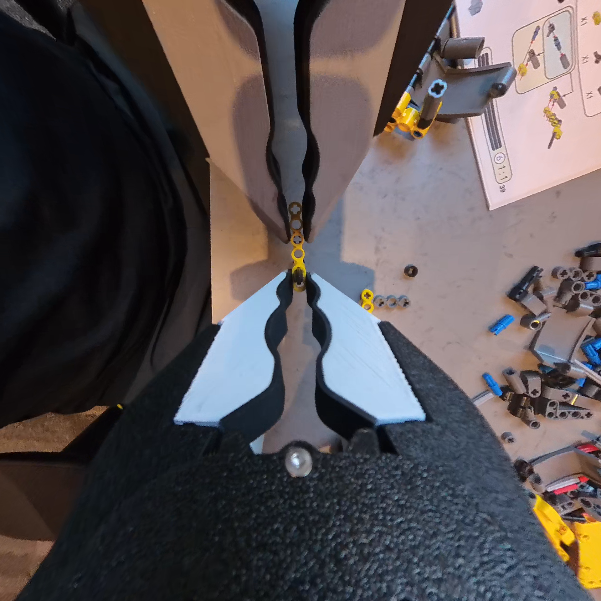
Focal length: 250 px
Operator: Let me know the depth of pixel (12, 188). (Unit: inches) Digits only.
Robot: 5.5
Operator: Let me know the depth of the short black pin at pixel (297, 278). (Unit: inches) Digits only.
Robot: 5.4
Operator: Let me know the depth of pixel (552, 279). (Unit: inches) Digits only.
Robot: 6.4
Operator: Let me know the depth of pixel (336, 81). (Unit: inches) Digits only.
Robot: 3.0
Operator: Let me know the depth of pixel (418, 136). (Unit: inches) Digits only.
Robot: 5.4
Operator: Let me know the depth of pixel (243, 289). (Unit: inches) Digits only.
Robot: 6.7
